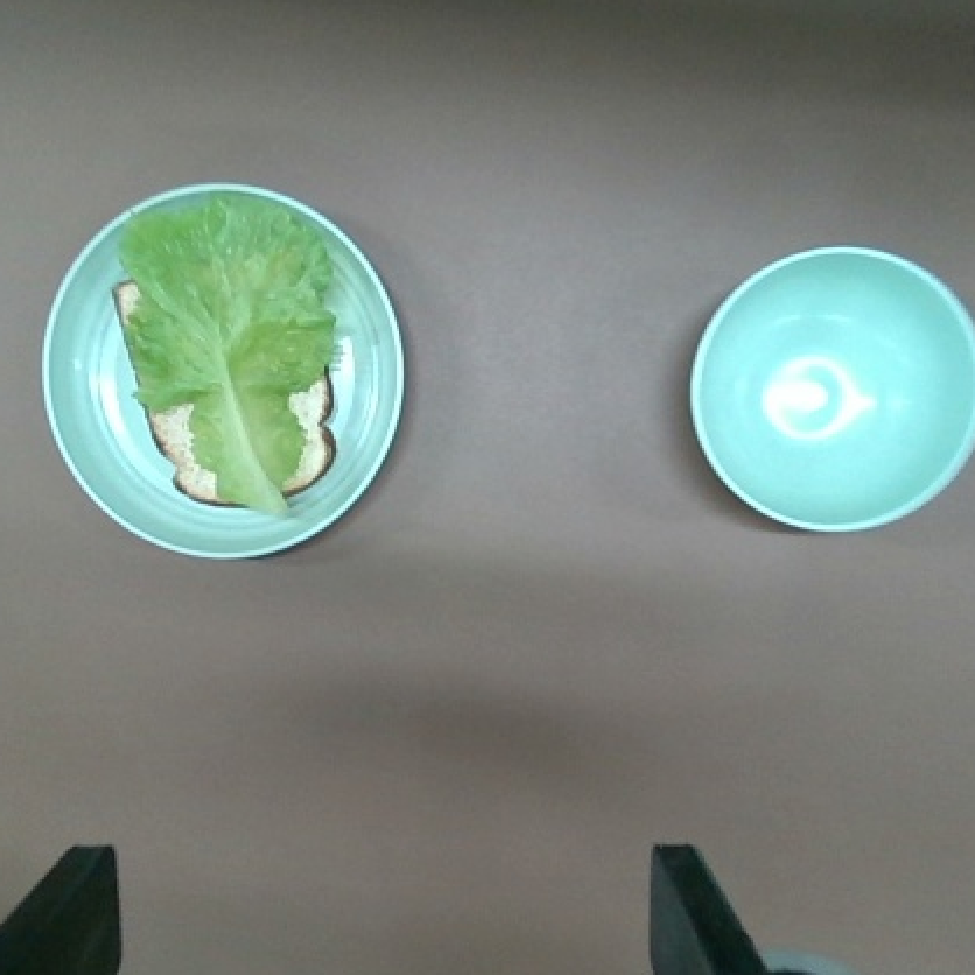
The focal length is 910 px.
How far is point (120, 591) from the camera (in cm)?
52.7
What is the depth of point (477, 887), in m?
0.521
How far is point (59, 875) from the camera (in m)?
0.138
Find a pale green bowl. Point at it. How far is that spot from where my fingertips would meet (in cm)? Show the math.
Where the fingertips would meet: pixel (386, 865), depth ≈ 16.4 cm
Pale green bowl: pixel (838, 383), depth ≈ 46.6 cm
Forward = object depth - fingertip depth = 46.6 - 16.4 = 30.2 cm
Right of the fingertips ≈ 21.5 cm
Down from the fingertips ≈ -13.5 cm
Straight-line distance = √(forward² + right² + down²) = √(30.2² + 21.5² + (-13.5)²) = 39.5 cm
